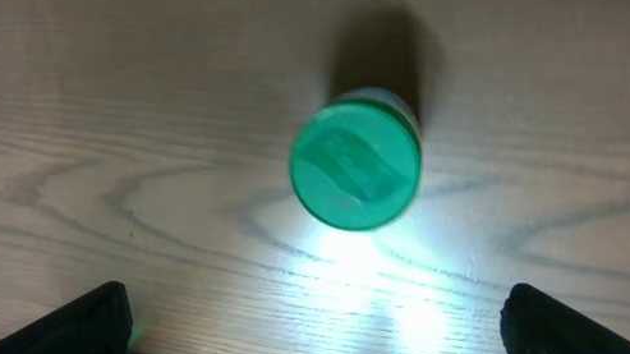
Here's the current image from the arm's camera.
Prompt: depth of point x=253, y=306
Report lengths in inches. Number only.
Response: 13.4

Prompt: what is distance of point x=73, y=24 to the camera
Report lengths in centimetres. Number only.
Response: 30.4

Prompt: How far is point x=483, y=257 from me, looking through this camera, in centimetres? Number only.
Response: 28.5

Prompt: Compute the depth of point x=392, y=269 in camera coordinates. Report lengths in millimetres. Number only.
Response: 302

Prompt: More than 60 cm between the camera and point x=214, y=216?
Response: No

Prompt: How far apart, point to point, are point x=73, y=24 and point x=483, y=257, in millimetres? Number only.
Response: 342

